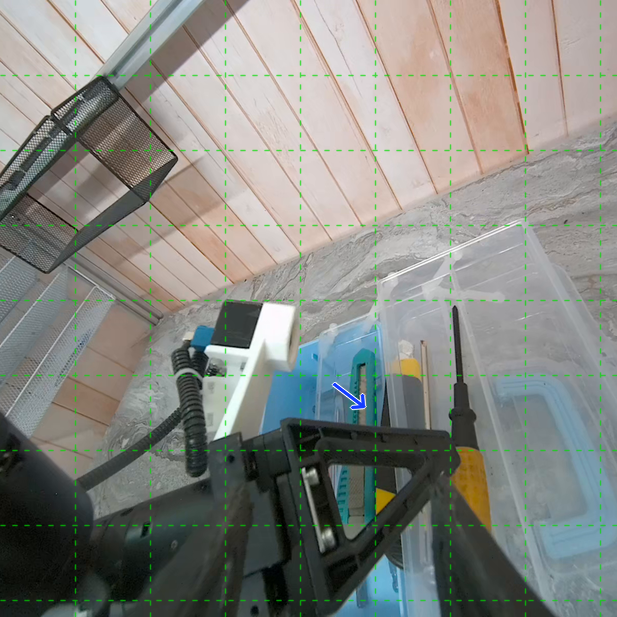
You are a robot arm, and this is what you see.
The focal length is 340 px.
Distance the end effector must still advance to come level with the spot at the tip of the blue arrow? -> 171 millimetres
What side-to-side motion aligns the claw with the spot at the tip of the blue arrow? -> right 29 millimetres
